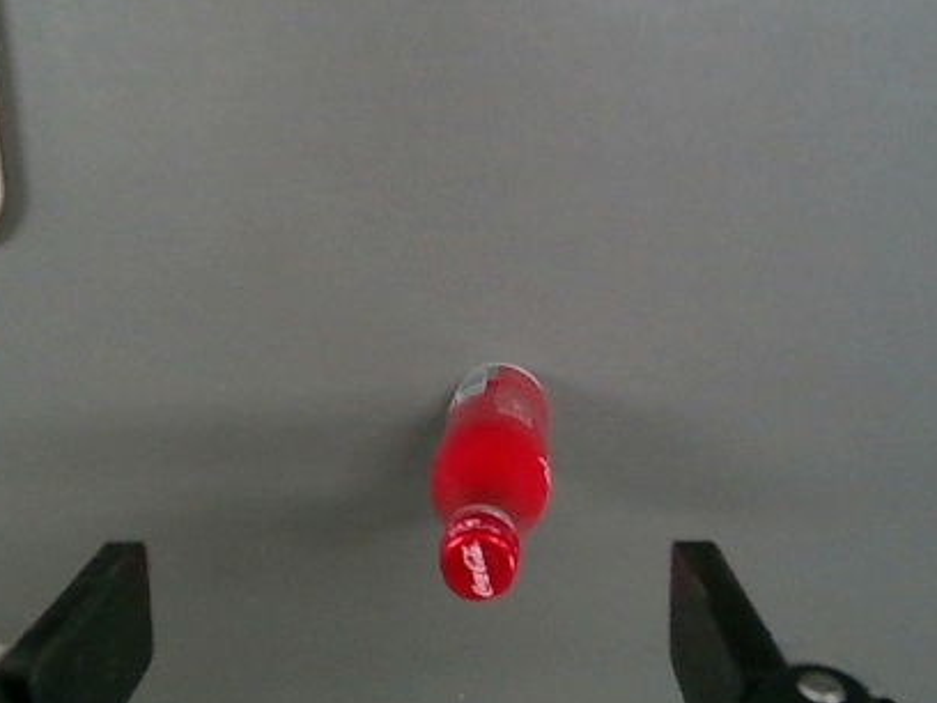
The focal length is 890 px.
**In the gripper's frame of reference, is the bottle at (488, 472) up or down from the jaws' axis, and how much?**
Go 6.1 cm down.

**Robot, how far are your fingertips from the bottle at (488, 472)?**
My estimate: 20.8 cm.

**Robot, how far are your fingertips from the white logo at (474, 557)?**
My estimate: 17.0 cm.

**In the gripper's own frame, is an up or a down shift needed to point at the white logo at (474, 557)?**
The gripper should go down.

